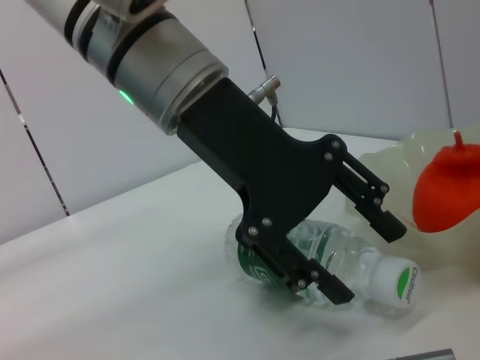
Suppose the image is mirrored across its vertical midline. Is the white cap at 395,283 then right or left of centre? left
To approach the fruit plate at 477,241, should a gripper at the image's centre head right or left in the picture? right
